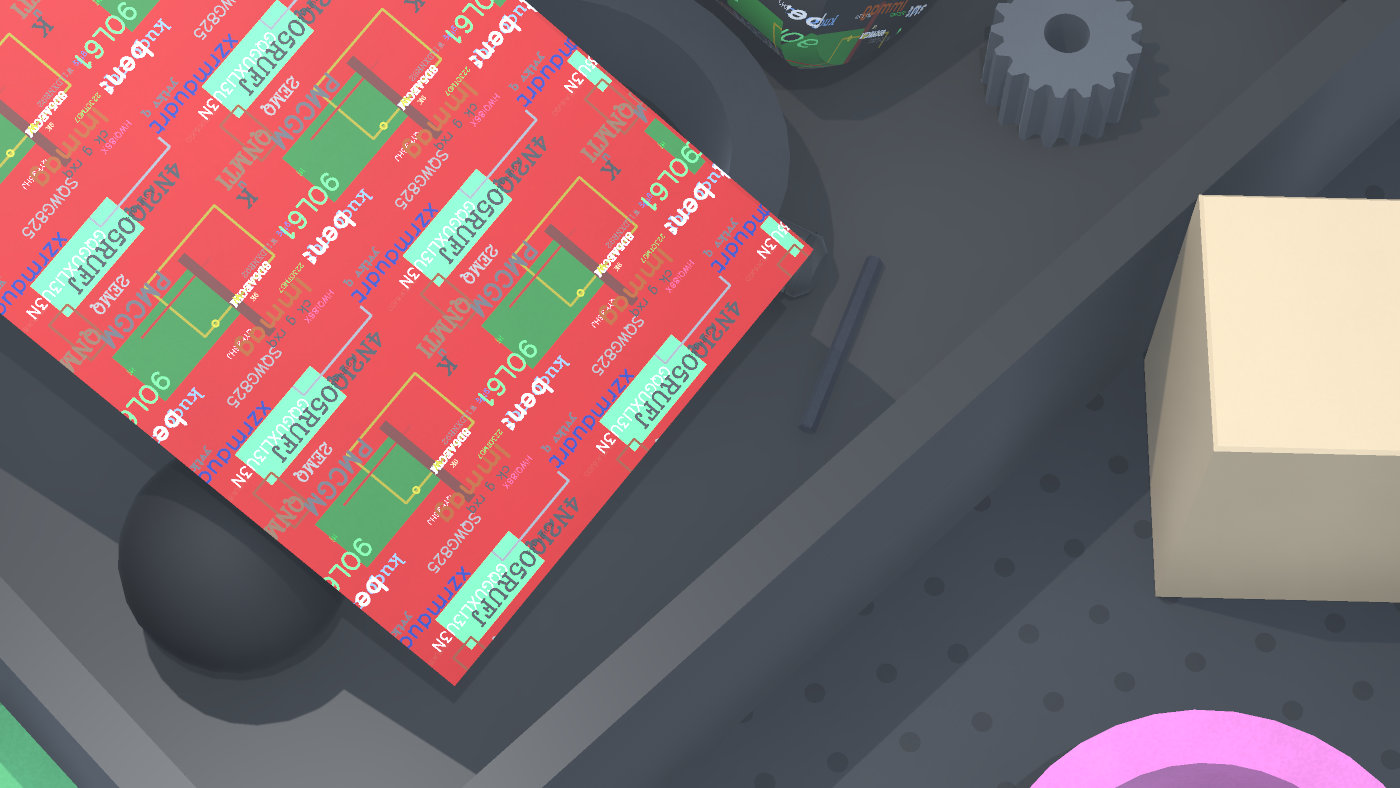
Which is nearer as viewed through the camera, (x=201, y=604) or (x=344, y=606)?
(x=201, y=604)

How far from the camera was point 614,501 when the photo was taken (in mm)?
712

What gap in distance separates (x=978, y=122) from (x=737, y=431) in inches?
4.18

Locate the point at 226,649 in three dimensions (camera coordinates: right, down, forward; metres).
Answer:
(-0.104, 0.056, 0.659)

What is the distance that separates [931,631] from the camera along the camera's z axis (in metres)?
0.702

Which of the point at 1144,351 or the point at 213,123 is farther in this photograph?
the point at 1144,351

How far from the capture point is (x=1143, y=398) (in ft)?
2.391

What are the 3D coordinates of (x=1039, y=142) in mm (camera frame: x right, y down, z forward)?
(86, -63, 756)

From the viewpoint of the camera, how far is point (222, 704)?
689 millimetres

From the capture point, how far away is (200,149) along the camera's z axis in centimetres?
63.4

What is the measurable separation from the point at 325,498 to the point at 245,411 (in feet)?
0.082

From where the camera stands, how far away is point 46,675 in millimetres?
615

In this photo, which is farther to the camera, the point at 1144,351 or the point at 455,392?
the point at 1144,351

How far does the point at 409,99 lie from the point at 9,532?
0.503ft

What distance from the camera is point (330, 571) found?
63.8 cm

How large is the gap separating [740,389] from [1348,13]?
16.8cm

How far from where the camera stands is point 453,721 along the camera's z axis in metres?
0.688
